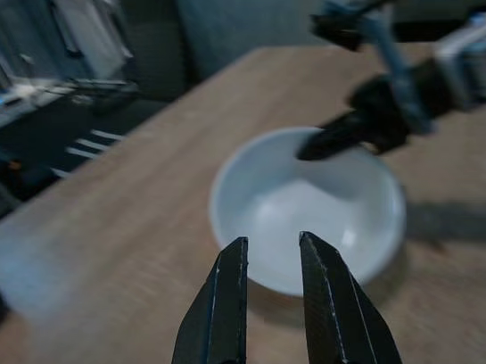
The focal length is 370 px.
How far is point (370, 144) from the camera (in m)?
0.339
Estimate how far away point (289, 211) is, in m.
0.355
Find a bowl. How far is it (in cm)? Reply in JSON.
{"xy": [269, 195], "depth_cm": 36.4}
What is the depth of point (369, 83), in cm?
29.4
